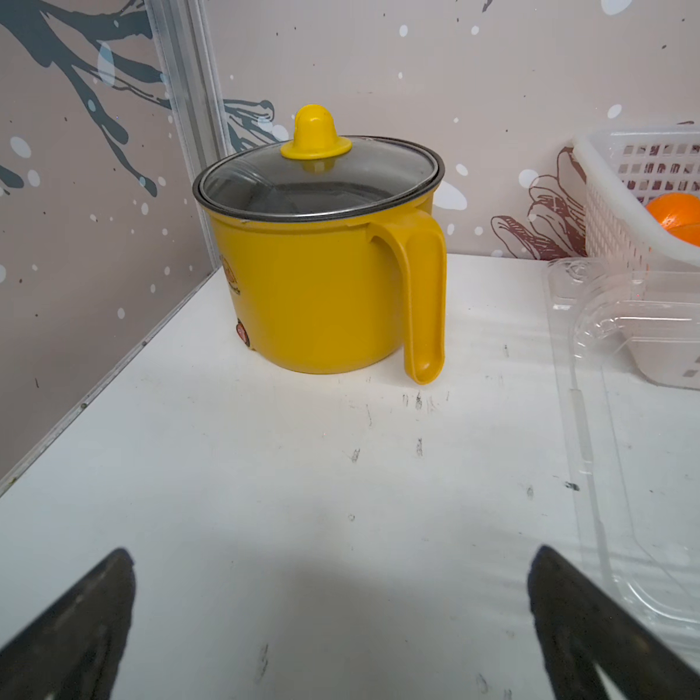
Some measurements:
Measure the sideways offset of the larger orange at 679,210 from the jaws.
For the larger orange at 679,210: 28.8 cm right.
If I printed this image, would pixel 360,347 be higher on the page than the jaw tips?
Yes.
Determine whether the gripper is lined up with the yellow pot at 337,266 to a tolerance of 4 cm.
Yes.
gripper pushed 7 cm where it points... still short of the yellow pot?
Yes.
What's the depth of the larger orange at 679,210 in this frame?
That's 32.3 cm.
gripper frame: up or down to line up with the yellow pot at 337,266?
Shift up.
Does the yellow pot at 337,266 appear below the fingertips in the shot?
No.
